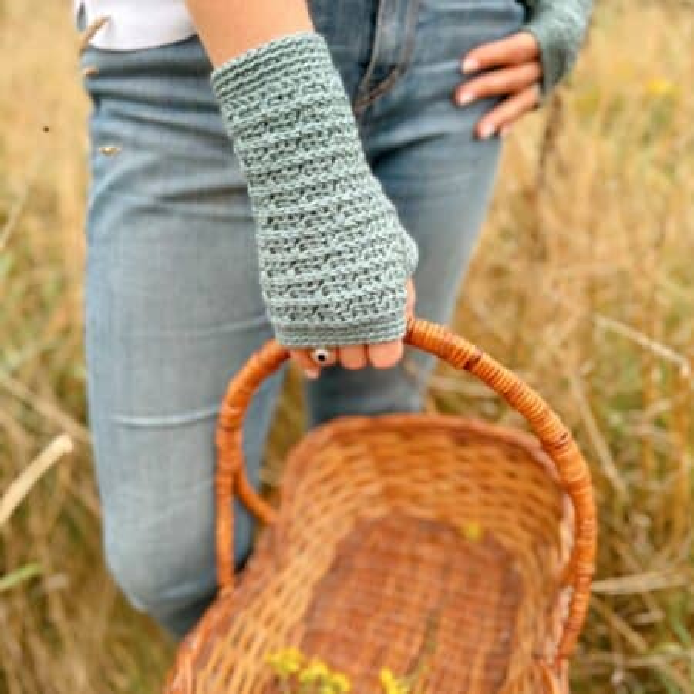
Operator: What's the end-to-end length of the sage green crocheted fingerless glove at (315, 199)? No need to be exact.
Robot: 178 mm.
Operator: Looking at the orange wrapped basket handle, how wide is it? No need to be exact.
Robot: 244 mm.
Operator: How far away does the orange wrapped basket handle sit from the point where this was shot? No need to be exact.
Robot: 861 mm.
Operator: I'd like to know the width of the sage green crocheted fingerless glove at (315, 199). No need to be exact.
Robot: 72 mm.
Operator: Compute the depth of the sage green crocheted fingerless glove at (315, 199) in camera coordinates. No need to be exact.
Robot: 775 mm.
